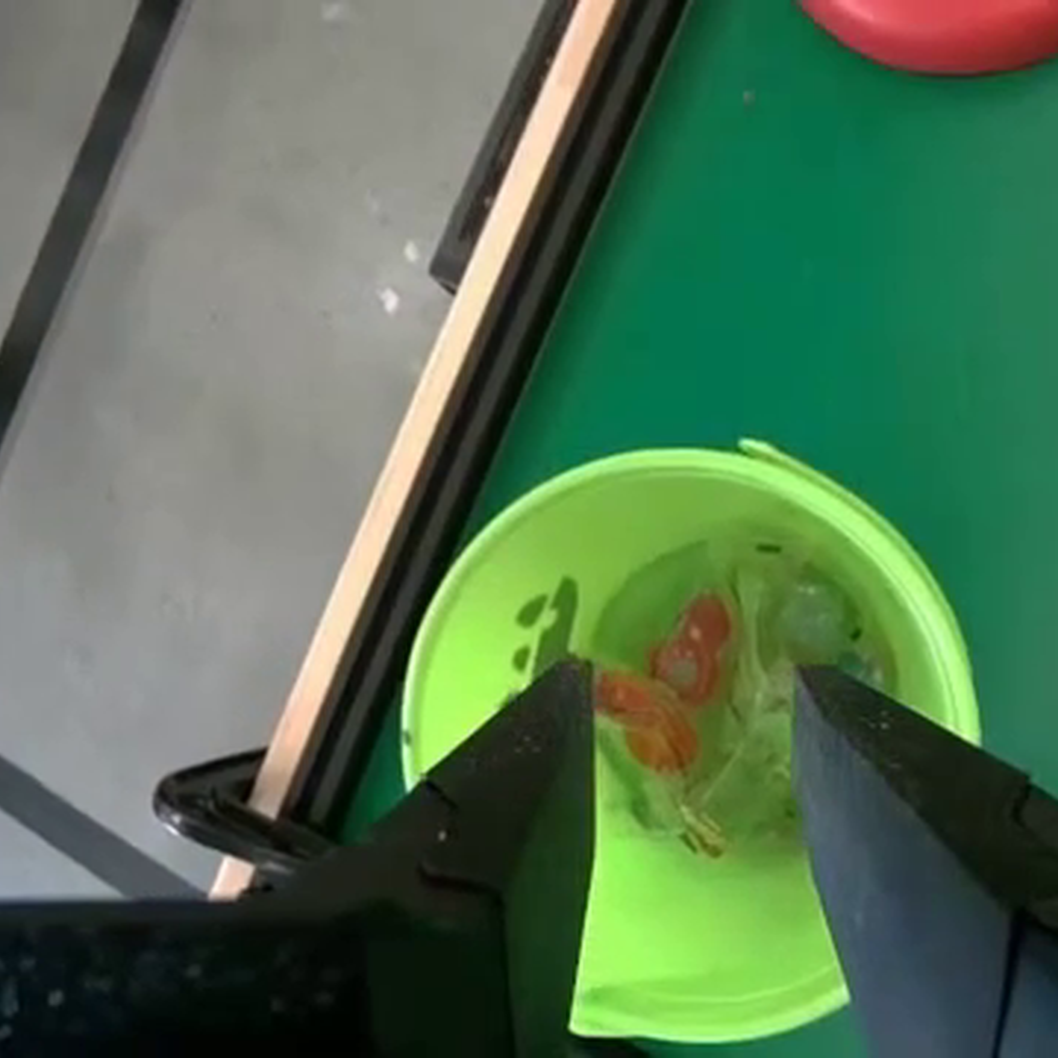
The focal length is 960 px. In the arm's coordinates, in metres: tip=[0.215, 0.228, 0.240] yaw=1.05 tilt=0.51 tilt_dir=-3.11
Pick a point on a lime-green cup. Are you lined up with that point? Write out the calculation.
Lime-green cup: pixel (709, 959)
Spot straight below the gripper: (834, 644)
Offset right in the picture ≈ -0.030 m
Offset up in the picture ≈ -0.085 m
Picture right, in the arm's axes = (cos(yaw), sin(yaw)) = (cos(1.05), sin(1.05)) = (0.498, 0.867)
Picture up, in the arm's axes = (-sin(yaw), cos(yaw)) = (-0.867, 0.498)
Move = offset right · picture right + offset up · picture up = -0.030 · (0.498, 0.867) + (-0.085) · (-0.867, 0.498) = (0.059, -0.068) m
Target = tip + move = (0.215, 0.228) + (0.059, -0.068) = (0.274, 0.160) m
Length of the move = √(0.059² + (-0.068)²) = 0.090 m
Lined up (within 0.02 m)? 0.090 ≥ 0.02, so no
